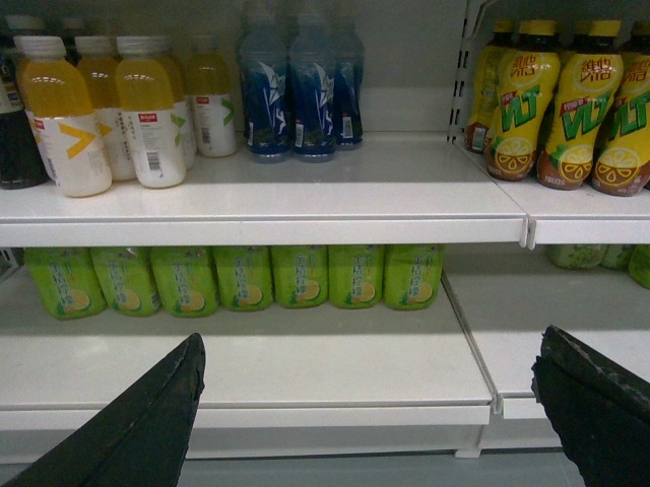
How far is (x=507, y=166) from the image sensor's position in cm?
57.7

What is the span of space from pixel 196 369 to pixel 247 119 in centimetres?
60.6

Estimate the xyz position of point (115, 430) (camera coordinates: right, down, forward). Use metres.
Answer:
(-0.036, 0.030, 0.068)

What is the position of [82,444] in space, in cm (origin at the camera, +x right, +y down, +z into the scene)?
(-4.0, 3.2, 6.5)

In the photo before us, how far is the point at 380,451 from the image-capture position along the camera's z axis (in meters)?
0.682

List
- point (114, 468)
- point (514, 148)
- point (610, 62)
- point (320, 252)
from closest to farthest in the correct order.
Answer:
point (114, 468) < point (610, 62) < point (514, 148) < point (320, 252)

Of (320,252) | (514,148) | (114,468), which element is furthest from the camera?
(320,252)

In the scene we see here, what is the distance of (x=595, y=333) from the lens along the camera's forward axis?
0.688 m

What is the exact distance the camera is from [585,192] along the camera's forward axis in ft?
1.819

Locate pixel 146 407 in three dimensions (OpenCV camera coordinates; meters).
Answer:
(-0.034, 0.028, 0.073)

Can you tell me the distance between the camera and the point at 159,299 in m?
0.716

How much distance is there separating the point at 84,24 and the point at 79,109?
0.255m

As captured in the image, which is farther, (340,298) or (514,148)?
(340,298)

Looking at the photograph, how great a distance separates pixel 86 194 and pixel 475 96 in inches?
24.07

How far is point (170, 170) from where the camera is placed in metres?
0.541

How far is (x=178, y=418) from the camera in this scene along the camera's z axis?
0.274 ft

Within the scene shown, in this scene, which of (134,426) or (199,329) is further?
(199,329)

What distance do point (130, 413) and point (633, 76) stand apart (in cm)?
62.1

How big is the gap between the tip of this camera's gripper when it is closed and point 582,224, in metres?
0.482

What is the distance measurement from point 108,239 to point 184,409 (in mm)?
455

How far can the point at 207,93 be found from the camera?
2.048ft

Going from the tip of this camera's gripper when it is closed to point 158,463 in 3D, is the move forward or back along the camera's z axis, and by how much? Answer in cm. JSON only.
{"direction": "back", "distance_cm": 2.4}

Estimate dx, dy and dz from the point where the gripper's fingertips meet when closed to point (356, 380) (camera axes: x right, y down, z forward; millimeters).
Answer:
(27, 173, 507)

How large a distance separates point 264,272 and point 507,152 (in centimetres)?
42.0

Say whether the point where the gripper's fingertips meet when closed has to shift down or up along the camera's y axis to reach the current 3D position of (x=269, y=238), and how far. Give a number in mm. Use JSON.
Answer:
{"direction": "up", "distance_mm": 37}

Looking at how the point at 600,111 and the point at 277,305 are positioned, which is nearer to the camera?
the point at 600,111

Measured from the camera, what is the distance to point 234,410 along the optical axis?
569 millimetres
